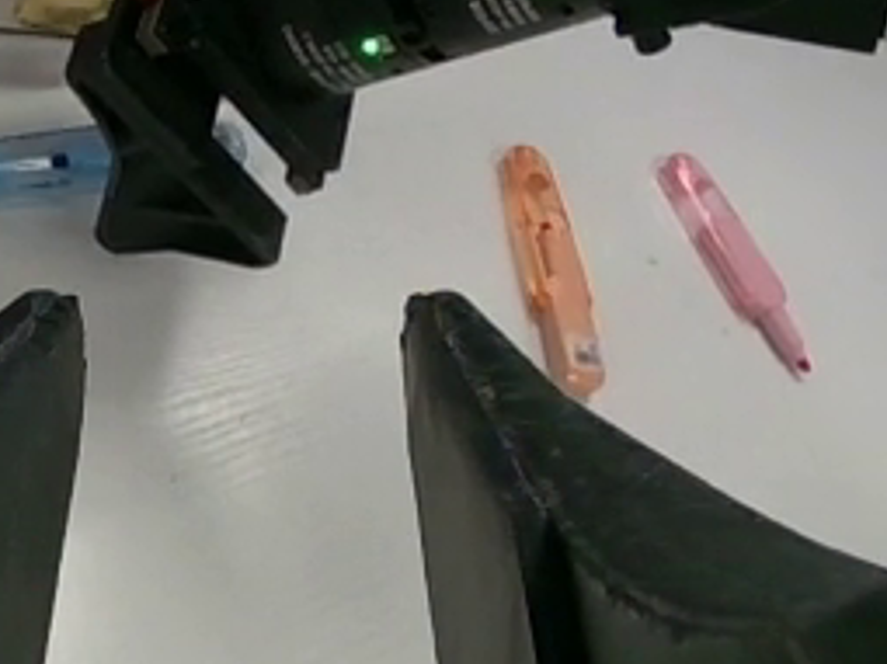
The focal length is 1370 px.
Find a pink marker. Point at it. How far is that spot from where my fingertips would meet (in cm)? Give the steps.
Where the fingertips would meet: at (237, 314), depth ≈ 14.9 cm
Pink marker: at (725, 248), depth ≈ 62.5 cm
Forward = object depth − fingertip depth = 62.5 − 14.9 = 47.6 cm
Right of the fingertips ≈ 20.5 cm
Down from the fingertips ≈ 2.2 cm
Total distance = √(forward² + right² + down²) = √(47.6² + 20.5² + 2.2²) = 51.9 cm
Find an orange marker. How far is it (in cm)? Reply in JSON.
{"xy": [554, 286], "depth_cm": 56.5}
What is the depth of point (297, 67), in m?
0.41
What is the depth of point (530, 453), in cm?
9.4
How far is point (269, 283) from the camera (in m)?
0.52
